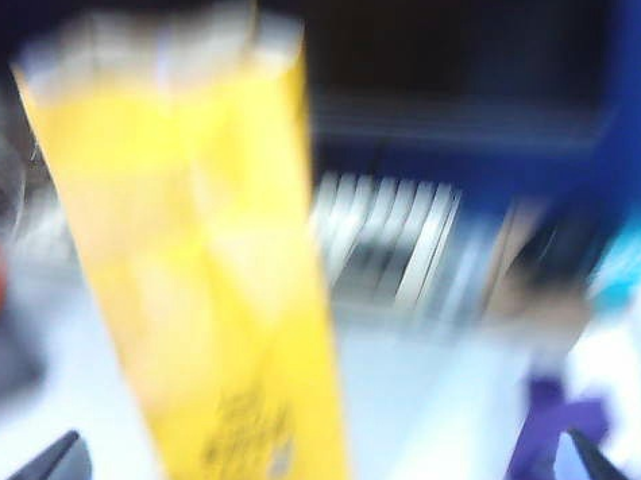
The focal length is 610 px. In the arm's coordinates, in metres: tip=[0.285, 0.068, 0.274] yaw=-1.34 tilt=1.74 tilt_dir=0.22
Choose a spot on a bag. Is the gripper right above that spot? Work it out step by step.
Bag: at (219, 285)
Spot straight below the gripper: below the image
Error right in the image ~ -0.068 m
Error up in the image ~ 0.162 m
Image right, in the arm's axes = (cos(yaw), sin(yaw)) = (cos(-1.34), sin(-1.34)) = (0.229, -0.973)
Image up, in the arm's axes = (-sin(yaw), cos(yaw)) = (0.973, 0.229)
Move = error right * image right + error up * image up = -0.068 * (0.229, -0.973) + 0.162 * (0.973, 0.229) = (0.142, 0.103) m
New position = tip + move = (0.285, 0.068) + (0.142, 0.103) = (0.427, 0.171) m
Distance to move = sqrt(0.142**2 + 0.103**2) = 0.175 m
Lined up (within 0.02 m)? 0.175 >= 0.02, so no
